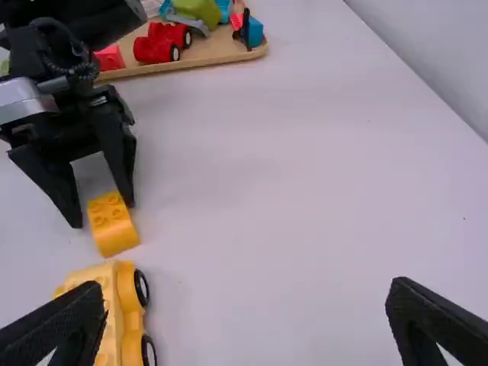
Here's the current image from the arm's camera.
Operator: What move, in inches along the camera axes (x right, y down, z forward), would bring the gripper's fingertips exactly to the yellow car?
Robot: (-2.9, 2.5, 3.4)
